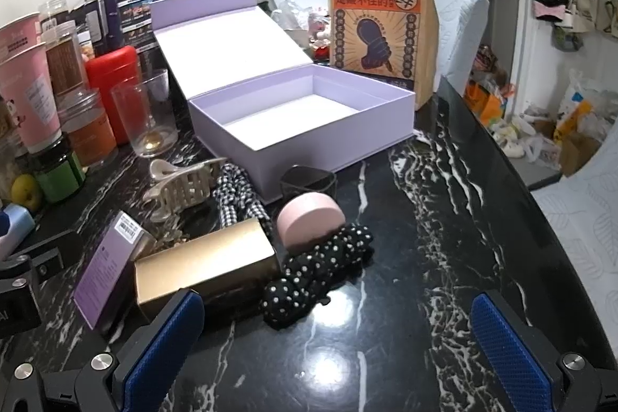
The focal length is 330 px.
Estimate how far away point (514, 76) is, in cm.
183.2
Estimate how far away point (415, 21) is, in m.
0.403
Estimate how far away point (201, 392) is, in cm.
16.1
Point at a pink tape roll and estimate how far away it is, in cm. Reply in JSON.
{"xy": [311, 217], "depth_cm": 22.6}
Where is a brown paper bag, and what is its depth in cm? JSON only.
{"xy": [384, 7], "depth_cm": 41.2}
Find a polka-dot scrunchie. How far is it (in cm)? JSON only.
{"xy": [311, 274], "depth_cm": 21.4}
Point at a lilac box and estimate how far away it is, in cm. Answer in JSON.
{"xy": [266, 109], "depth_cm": 50.3}
